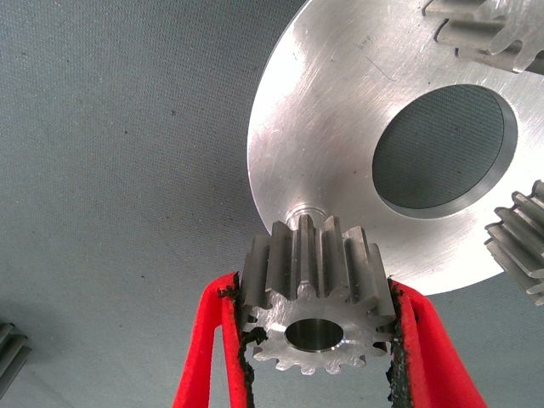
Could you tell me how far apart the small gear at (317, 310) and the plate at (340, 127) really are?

Approximately 6 cm

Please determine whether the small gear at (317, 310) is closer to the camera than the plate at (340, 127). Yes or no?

Yes

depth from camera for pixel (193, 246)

Approximately 15 cm

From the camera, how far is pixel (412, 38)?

Approximately 10 cm

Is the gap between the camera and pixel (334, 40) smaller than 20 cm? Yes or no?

Yes

